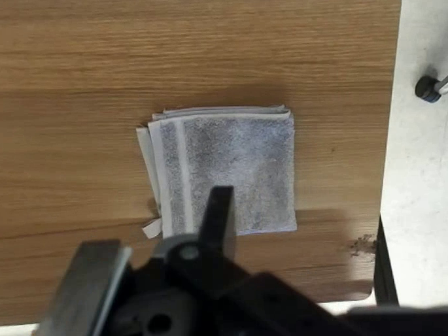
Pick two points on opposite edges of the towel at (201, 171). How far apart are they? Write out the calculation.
Actual size ≈ 17.7 cm
Opposite edges: (149, 173), (294, 169)
Apparent size = √((294 − 149)² + (173 − 169)²) = 145 px
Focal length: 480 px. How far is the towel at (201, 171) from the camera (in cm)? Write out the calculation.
Depth = focal length × actual size ÷ apparent size = 480 × 17.7 ÷ 145 = 58.6 cm
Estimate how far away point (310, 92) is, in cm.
55.6
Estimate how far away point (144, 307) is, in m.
0.109
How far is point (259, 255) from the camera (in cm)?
65.2
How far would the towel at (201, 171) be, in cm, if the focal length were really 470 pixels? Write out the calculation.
Depth = focal length × actual size ÷ apparent size = 470 × 17.7 ÷ 145 = 57.4 cm
